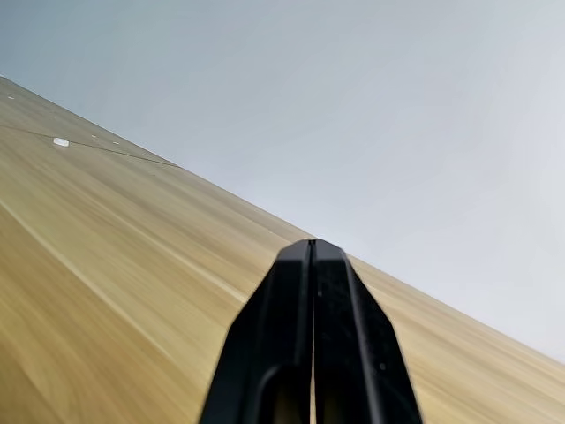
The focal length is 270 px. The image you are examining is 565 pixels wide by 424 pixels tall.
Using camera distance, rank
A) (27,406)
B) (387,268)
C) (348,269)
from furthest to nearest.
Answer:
(387,268) > (27,406) > (348,269)

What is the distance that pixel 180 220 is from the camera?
40.3cm

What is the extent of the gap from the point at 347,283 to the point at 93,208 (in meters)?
0.362

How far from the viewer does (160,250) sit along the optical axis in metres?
0.303

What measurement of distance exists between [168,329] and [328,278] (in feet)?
0.584

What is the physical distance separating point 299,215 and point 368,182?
17.6cm

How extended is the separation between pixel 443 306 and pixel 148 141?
80.6 centimetres

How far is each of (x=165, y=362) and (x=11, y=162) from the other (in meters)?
0.366

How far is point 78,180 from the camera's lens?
0.381 metres

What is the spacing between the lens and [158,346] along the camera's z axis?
0.599 ft

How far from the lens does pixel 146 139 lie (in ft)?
2.304

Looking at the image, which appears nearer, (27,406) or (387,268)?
(27,406)

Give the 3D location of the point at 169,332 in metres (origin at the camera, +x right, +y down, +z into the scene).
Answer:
(-0.086, 0.079, 0.199)

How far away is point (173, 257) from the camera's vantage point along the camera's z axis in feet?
0.987

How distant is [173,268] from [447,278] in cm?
57.0

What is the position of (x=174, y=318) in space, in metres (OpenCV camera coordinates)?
(-0.090, 0.074, 0.215)

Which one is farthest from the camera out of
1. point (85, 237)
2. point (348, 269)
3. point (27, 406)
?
point (85, 237)

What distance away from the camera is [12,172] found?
12.65 inches

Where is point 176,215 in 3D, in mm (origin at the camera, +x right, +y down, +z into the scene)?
(-169, -17, 413)

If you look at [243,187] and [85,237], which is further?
[243,187]

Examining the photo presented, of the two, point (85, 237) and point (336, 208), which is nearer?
point (85, 237)

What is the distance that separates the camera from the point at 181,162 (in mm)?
704

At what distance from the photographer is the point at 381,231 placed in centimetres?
61.0
